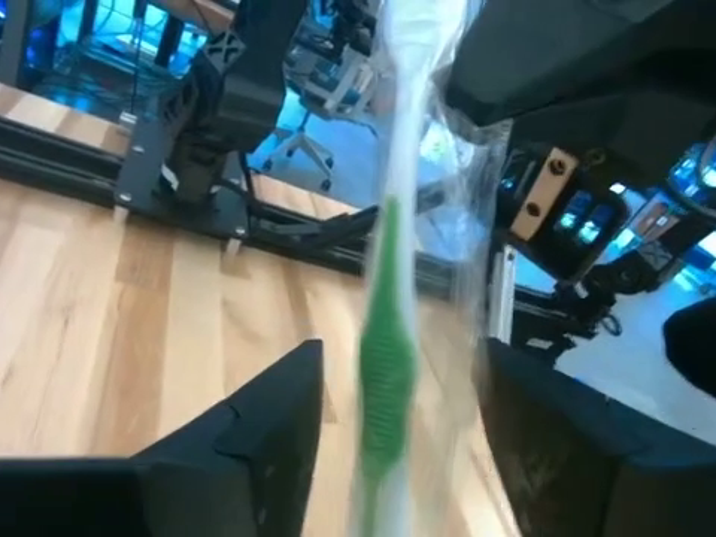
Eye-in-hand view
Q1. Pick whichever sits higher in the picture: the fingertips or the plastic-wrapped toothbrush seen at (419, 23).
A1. In the picture, the plastic-wrapped toothbrush seen at (419, 23) appears higher than the fingertips.

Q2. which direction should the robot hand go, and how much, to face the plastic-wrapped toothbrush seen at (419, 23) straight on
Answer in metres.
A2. 0.001 m right and 0.069 m up in the gripper's own frame.

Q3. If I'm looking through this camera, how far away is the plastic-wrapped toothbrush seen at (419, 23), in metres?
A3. Roughly 0.092 m from the viewpoint.

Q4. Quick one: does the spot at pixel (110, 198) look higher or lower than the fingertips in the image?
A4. In the image, the spot at pixel (110, 198) appears higher than the fingertips.

